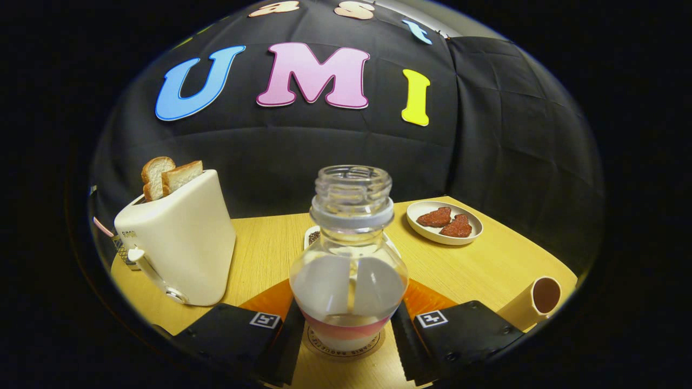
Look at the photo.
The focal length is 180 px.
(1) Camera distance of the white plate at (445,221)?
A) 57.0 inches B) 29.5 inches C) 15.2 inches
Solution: C) 15.2 inches
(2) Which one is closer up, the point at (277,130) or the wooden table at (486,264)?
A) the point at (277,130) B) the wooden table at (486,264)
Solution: B) the wooden table at (486,264)
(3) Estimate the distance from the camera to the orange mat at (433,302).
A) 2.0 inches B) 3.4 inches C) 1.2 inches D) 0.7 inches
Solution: B) 3.4 inches
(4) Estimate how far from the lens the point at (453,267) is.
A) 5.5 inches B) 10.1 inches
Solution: B) 10.1 inches
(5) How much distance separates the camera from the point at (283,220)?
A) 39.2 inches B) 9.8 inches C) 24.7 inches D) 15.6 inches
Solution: D) 15.6 inches
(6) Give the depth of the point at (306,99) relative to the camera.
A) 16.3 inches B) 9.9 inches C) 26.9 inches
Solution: A) 16.3 inches
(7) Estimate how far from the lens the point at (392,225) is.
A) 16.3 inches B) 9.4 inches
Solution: A) 16.3 inches
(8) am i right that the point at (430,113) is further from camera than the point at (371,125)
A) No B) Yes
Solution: B) Yes
